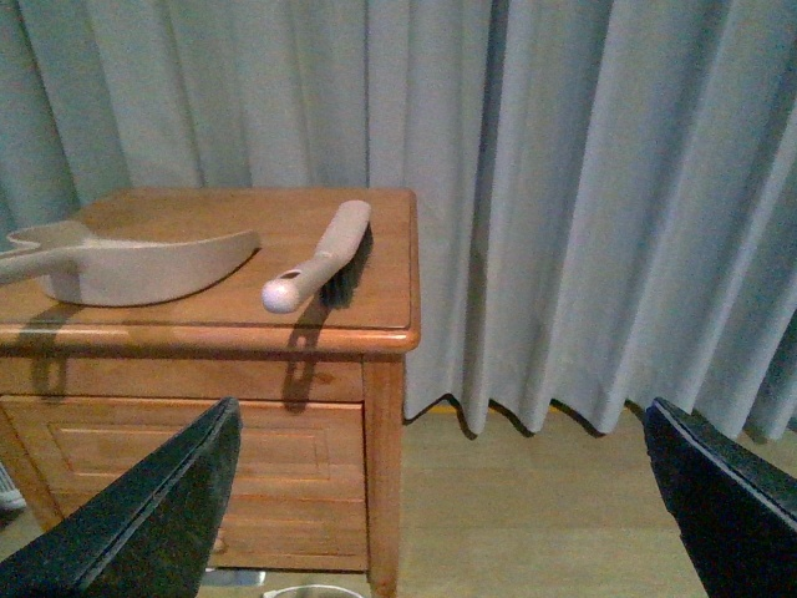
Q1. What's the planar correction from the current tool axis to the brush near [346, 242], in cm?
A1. left 5.7 centimeters and down 11.3 centimeters

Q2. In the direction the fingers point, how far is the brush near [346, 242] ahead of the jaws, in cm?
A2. approx. 35.6 centimeters

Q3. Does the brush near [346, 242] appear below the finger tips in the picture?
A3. no

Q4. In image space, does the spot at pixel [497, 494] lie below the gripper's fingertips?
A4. yes

